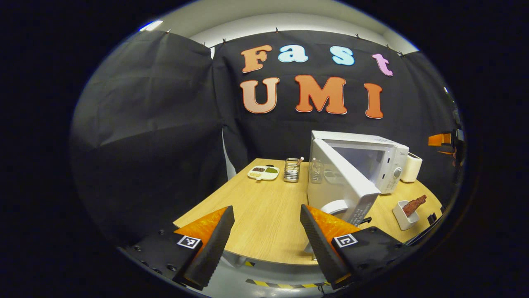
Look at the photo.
Would you say the point at column 193, row 147 sits under 67 in away from the camera? (yes/no)
Answer: yes
I'd like the distance from the camera to the point at column 276, row 245. Use inches.
Answer: 10.6 in
Do you think the wooden table seen at column 264, row 211 or the point at column 261, row 75 is closer to the camera?
Answer: the wooden table seen at column 264, row 211
Determine whether the point at column 285, row 140 is positioned at a distance of less than 90 in from the camera. (yes/no)
Answer: yes
